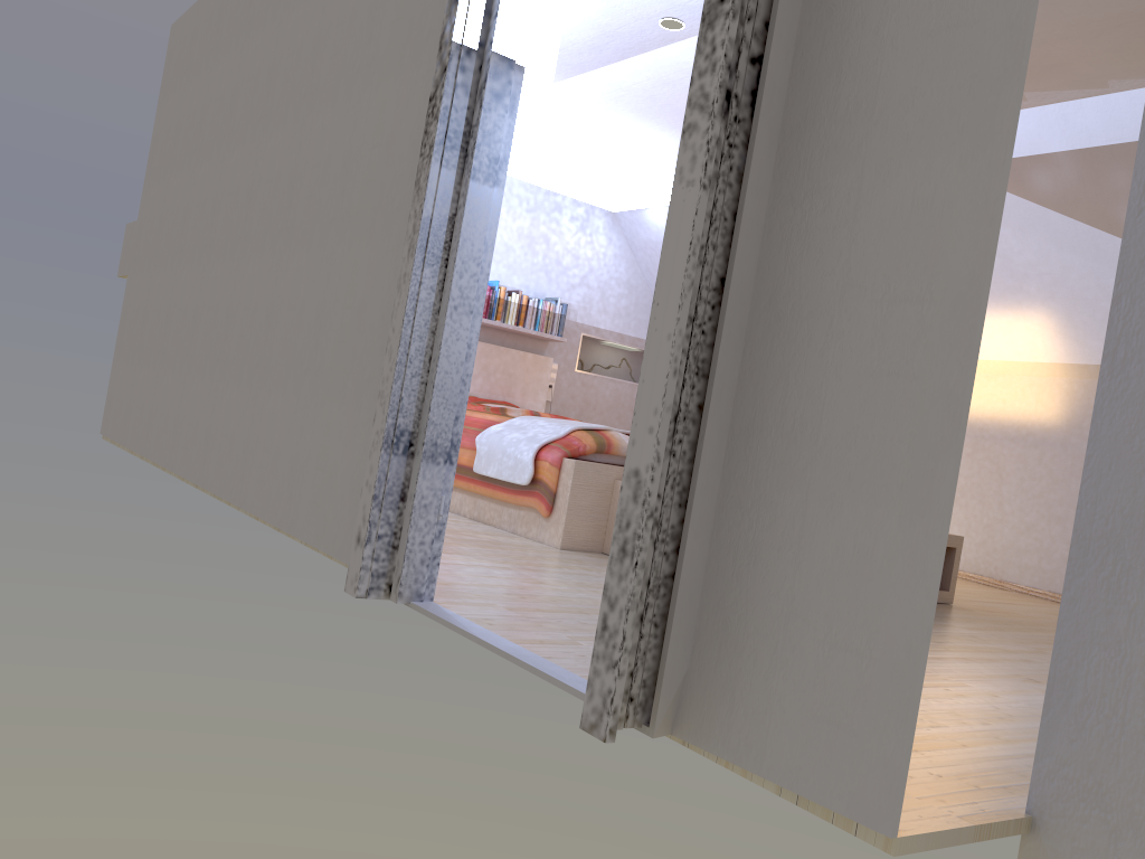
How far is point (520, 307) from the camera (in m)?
7.04
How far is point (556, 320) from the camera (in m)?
7.21
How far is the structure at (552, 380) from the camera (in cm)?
746.3
